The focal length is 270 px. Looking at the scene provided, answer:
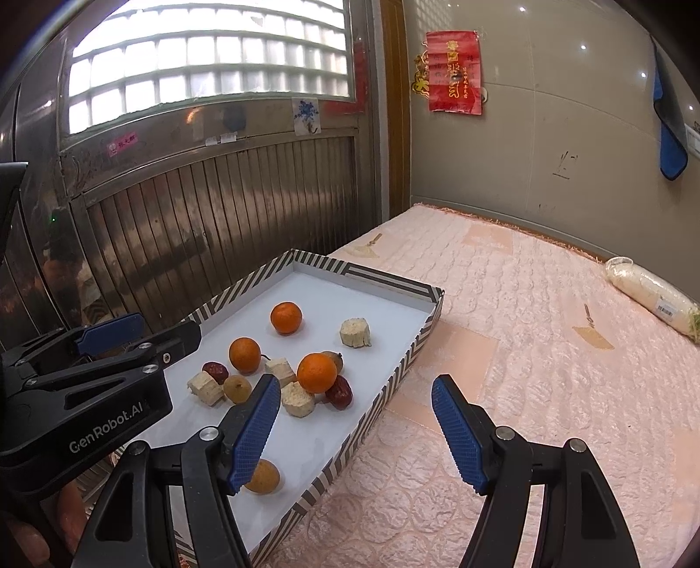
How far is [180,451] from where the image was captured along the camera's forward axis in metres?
0.063

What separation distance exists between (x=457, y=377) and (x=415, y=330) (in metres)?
0.071

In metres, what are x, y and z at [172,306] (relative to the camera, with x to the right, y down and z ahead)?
(-0.287, -0.005, 0.363)

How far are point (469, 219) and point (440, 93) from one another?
0.403m

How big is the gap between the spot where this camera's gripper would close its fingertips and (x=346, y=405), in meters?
0.086

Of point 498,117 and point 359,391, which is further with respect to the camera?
point 498,117

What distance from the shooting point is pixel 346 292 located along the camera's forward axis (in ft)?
1.113

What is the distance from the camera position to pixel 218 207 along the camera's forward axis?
0.378 meters

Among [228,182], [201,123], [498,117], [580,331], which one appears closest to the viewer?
[580,331]

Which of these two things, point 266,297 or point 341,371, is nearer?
point 341,371

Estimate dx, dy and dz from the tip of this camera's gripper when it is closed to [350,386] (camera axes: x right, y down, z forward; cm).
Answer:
(-0.2, 3.0, 9.9)

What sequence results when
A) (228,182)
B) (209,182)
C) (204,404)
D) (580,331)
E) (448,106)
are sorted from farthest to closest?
(448,106)
(228,182)
(209,182)
(580,331)
(204,404)

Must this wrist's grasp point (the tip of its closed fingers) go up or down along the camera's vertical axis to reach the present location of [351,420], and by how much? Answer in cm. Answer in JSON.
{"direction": "down", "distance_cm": 5.1}

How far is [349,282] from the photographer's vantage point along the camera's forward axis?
0.342 metres

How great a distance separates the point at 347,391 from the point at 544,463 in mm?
163

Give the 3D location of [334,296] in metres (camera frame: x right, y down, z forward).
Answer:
(-0.021, -0.017, 0.335)

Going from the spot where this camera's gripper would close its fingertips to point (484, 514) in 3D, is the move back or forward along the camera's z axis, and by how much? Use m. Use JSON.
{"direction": "back", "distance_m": 0.085}

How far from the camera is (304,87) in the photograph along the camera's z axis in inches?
15.80

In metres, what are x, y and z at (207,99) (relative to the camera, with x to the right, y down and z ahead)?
(-0.219, -0.320, 0.270)

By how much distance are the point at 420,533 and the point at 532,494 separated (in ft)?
0.295

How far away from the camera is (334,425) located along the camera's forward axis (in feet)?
0.649

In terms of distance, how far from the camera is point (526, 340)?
10.15 inches

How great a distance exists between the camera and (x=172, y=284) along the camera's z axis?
0.353 m

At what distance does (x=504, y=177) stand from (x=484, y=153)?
87 mm

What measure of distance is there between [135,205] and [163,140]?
0.098m

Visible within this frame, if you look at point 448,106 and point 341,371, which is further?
point 448,106

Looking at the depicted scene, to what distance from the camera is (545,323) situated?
10.88 inches
